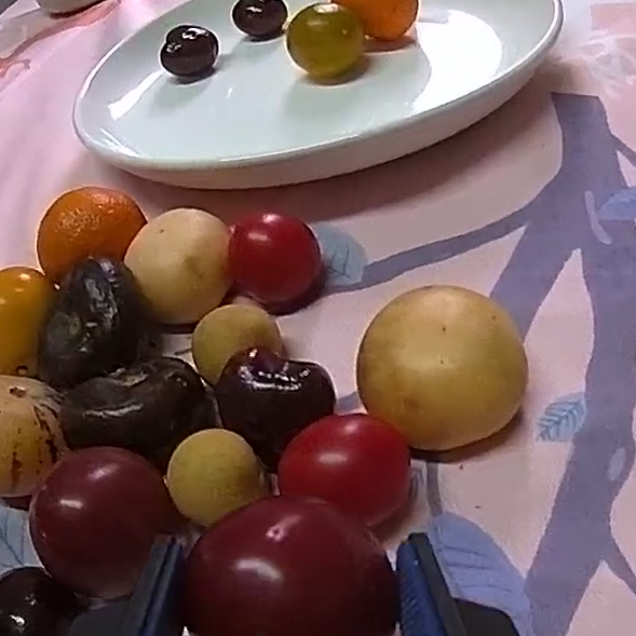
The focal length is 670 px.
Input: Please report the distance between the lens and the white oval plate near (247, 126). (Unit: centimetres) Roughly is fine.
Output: 30 centimetres, roughly.
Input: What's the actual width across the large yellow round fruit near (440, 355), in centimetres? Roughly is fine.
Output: Maybe 4 centimetres.
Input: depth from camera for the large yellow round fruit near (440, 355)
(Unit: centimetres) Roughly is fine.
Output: I'd say 16 centimetres.
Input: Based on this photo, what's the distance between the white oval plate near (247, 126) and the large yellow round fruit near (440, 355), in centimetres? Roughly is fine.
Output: Somewhere around 19 centimetres.
